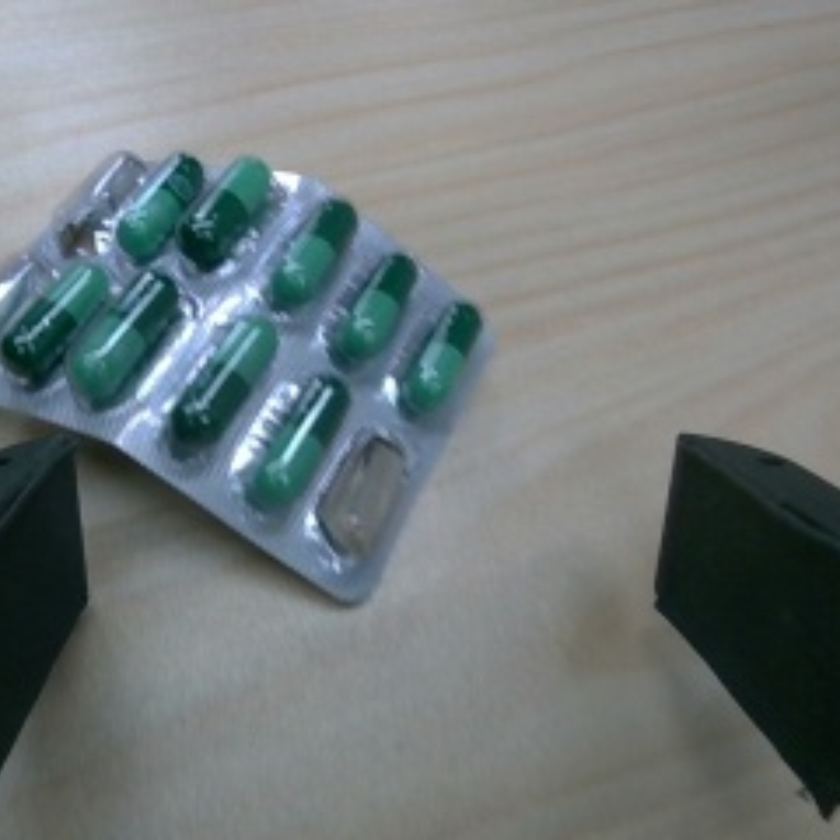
> need width of the blister pack
Approx. 7.4 cm
